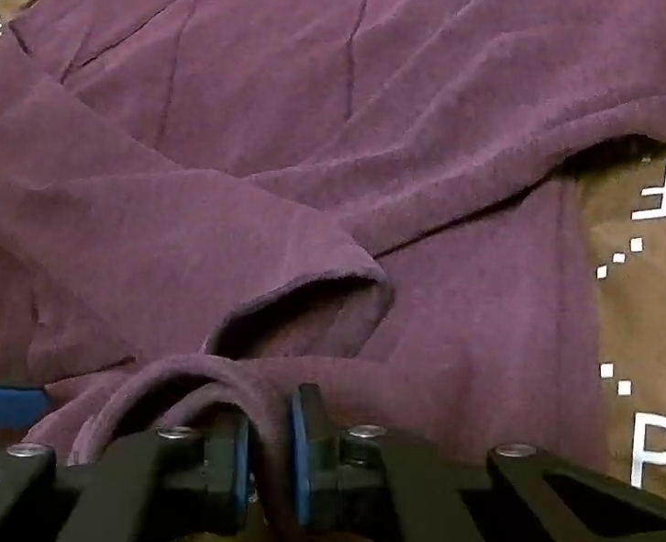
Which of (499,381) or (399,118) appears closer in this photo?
(499,381)

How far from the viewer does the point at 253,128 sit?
0.357 meters

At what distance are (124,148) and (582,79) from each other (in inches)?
10.06

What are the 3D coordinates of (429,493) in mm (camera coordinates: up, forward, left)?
(-27, 81, -12)

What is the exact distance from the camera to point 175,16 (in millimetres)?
428

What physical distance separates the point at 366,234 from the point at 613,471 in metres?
0.131

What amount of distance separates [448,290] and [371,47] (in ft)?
0.498

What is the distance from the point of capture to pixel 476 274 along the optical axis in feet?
0.789

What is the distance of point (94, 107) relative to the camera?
408 mm

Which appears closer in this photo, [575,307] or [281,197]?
[575,307]

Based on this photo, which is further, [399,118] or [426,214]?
[399,118]

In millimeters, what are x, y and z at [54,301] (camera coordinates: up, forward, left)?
(-16, 318, 136)

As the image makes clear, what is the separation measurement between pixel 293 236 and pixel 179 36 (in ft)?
0.685

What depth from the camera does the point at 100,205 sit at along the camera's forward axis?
0.326 metres

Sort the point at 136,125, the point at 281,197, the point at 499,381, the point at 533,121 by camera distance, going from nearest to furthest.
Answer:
the point at 499,381
the point at 533,121
the point at 281,197
the point at 136,125

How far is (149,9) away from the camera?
0.463 metres

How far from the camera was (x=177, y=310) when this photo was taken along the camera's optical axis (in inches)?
10.95

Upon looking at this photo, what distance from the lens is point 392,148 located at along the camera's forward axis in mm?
296

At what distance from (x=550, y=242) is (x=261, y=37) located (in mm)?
222

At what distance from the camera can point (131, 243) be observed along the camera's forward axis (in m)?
0.306

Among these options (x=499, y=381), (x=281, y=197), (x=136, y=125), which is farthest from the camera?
(x=136, y=125)

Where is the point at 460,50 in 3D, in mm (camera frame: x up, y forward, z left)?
(99, 296, -59)

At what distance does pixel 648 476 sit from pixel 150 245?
0.224 m
